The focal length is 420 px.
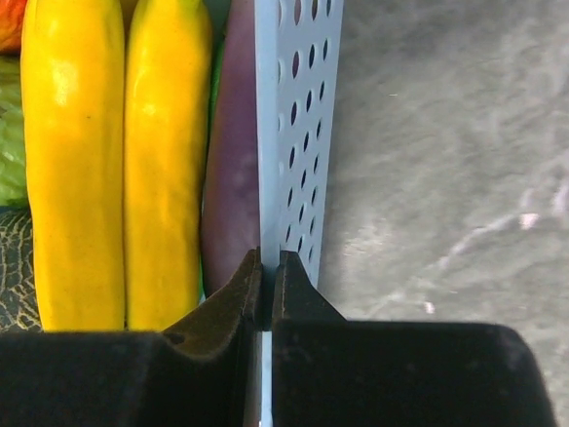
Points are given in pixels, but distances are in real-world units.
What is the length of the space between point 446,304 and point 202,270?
147mm

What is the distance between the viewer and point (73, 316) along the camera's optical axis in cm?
16.9

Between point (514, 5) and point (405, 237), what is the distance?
4.82 inches

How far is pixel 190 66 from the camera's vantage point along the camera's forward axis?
157 millimetres

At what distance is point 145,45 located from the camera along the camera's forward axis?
152 mm

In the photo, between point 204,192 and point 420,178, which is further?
point 420,178

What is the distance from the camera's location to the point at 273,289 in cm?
10.3

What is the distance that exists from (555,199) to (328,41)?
0.138 metres

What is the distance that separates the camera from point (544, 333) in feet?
0.780

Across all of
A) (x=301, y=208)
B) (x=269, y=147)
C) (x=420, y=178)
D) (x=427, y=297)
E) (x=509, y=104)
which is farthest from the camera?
(x=427, y=297)

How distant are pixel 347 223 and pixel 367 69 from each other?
85 millimetres

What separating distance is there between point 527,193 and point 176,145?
6.69 inches

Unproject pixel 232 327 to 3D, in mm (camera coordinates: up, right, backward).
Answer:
(-21, -10, -80)

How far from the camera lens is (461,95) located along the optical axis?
19.7 cm

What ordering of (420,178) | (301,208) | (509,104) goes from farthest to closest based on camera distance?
(420,178) → (509,104) → (301,208)

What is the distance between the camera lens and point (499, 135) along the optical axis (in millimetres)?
200

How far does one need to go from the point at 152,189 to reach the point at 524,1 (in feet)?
0.571

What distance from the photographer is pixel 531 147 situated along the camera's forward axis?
199mm

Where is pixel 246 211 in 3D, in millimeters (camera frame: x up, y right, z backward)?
(1, -14, -159)

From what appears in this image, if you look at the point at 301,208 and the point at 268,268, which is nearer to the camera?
the point at 268,268

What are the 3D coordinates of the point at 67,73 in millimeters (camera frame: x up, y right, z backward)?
(49, -75, -146)

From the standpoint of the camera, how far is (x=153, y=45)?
0.151 meters

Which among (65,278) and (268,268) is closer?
(268,268)
